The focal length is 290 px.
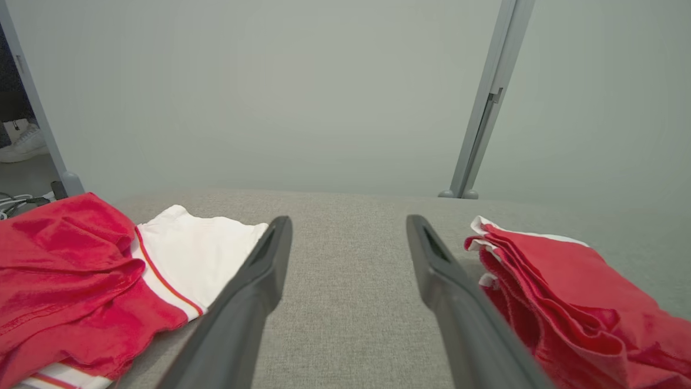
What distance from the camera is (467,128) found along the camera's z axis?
678mm

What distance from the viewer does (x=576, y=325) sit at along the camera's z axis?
154 mm

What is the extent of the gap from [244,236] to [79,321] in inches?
5.76

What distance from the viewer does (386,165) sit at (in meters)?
0.720

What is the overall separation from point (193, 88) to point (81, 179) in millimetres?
401

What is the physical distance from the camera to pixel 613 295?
200mm

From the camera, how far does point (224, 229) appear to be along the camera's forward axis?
325 mm

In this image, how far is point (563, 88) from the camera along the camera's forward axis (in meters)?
0.634

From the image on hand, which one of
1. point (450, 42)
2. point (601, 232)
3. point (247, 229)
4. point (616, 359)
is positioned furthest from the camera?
point (450, 42)

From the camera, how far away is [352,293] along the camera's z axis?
0.837 feet

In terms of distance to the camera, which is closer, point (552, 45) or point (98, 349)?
point (98, 349)

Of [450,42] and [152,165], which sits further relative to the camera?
[152,165]

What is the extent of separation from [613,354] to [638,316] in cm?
5.0

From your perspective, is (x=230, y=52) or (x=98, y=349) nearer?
(x=98, y=349)

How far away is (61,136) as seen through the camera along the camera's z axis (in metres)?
0.673

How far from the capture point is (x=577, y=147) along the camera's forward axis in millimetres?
700

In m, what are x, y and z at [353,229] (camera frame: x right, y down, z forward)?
(0.010, 0.043, 0.348)

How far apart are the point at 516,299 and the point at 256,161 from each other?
0.632 metres

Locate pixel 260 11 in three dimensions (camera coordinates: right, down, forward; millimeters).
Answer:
(-163, -351, 562)

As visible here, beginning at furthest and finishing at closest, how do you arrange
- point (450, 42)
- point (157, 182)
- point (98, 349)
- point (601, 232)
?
point (157, 182) > point (450, 42) > point (601, 232) > point (98, 349)

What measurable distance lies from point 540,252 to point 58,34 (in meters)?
0.890

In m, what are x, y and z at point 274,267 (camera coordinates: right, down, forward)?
(-0.019, 0.020, 0.080)

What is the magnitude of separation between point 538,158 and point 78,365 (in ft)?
2.900
